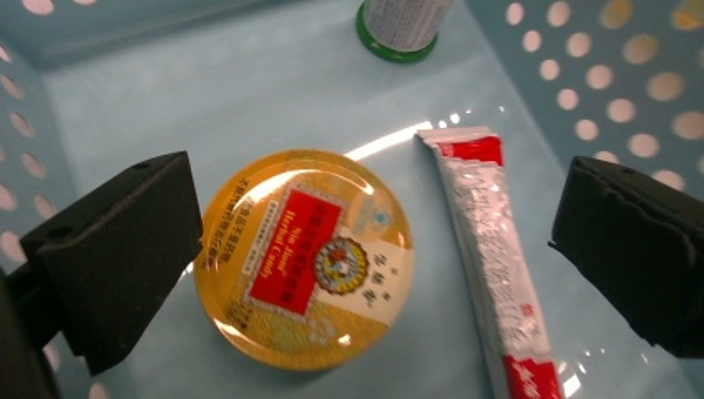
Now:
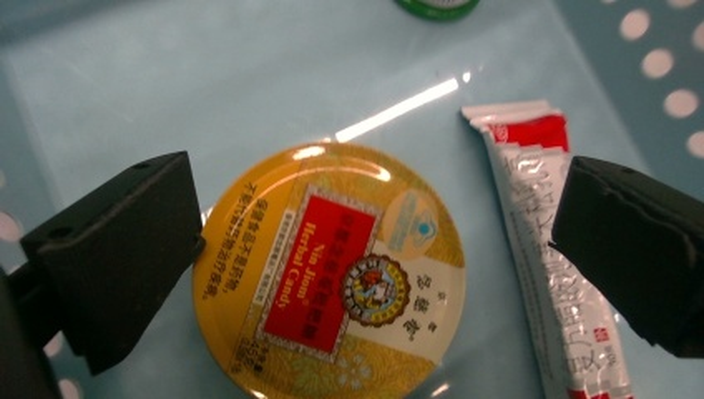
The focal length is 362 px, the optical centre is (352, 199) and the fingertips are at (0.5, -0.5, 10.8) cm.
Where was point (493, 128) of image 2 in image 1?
[441, 146]
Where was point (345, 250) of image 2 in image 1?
[317, 233]
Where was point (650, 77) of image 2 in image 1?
[563, 109]
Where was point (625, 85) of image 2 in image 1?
[547, 116]
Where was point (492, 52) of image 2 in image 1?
[445, 89]
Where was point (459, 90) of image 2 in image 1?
[418, 119]
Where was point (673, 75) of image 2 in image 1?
[579, 109]
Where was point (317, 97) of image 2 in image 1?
[300, 118]
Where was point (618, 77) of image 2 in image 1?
[542, 109]
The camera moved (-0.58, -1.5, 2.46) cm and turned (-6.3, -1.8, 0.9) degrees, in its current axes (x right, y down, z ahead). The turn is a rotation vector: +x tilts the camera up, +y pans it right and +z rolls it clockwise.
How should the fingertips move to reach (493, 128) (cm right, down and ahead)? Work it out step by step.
Same point in image 1: (441, 146)
Lens distortion: small
Without the rotation = (441, 146) rotated by (6.3, 1.8, -0.9) degrees = (454, 102)
Shift in x = 454 − 493 = -39 px
Pixels from centre = 454 − 352 = 102 px
Depth = (focal length × move right − pixels from centre × move ahead) / shift = (362 × (-0.58) − 102 × 2.46) / (-39) = (-209.96 − 250.92) / (-39) = -460.88 / (-39) = 11.8 cm
Right of the camera = (x − centre x) × depth / focal length = (493 − 352) × 11.8 / 362 = 4.6 cm
Down from the camera = (y − centre y) × depth / focal length = (128 − 199) × 11.8 / 362 = -2.3 cm
From the fingertips = (right, down, depth) − fingertips = (4.6, -2.3, 11.8) − (0.5, -0.5, 10.8) = (4.1, -1.8, 1.0) cm
Between the fingers? no
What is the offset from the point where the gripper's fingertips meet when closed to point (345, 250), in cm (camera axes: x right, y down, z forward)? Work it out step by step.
Same point in image 1: (317, 233)
Lens distortion: small
Without the rotation = (317, 233) rotated by (6.3, 1.8, -0.9) degrees = (329, 194)
Shift in y = 194 − 250 = -56 px
Pixels from centre = 194 − 199 = -5 px
Depth = (focal length × move down − pixels from centre × move ahead) / shift = (362 × (-1.5) − (-5) × 2.46) / (-56) = (-543 − (-12.3)) / (-56) = -530.7 / (-56) = 9.5 cm
Right of the camera = (x − centre x) × depth / focal length = (345 − 352) × 9.5 / 362 = -0.2 cm
Down from the camera = (y − centre y) × depth / focal length = (250 − 199) × 9.5 / 362 = 1.3 cm
From the fingertips = (right, down, depth) − fingertips = (-0.2, 1.3, 9.5) − (0.5, -0.5, 10.8) = (-0.7, 1.8, -1.3) cm
Between the fingers? maybe
